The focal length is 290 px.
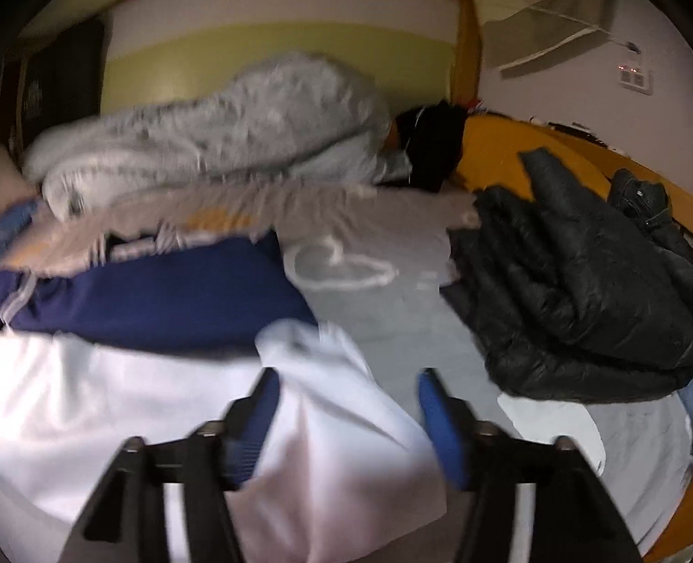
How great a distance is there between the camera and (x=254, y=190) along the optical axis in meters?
0.571

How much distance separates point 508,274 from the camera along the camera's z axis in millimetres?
169

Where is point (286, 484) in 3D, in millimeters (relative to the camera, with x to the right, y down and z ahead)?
(-29, 96, 108)

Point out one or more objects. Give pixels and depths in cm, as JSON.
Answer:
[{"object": "black puffer jacket", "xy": [574, 288], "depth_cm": 13.0}]

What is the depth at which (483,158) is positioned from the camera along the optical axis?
633mm

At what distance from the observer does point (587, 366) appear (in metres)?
0.140

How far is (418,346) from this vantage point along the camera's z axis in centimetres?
21.6

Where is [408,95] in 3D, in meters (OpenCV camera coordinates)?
(0.236, -0.731, 0.917)

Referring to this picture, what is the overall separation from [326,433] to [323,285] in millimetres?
175

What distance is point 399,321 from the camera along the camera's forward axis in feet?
0.795

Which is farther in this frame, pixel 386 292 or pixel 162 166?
pixel 162 166

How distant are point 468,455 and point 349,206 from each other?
1.552 feet

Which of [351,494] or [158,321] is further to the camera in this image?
[158,321]

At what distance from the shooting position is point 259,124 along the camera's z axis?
0.560 m

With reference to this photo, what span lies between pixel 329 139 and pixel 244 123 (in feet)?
0.705

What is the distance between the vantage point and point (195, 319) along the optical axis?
0.194m

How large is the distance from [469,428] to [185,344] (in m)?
0.183

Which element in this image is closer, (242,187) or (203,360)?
(203,360)
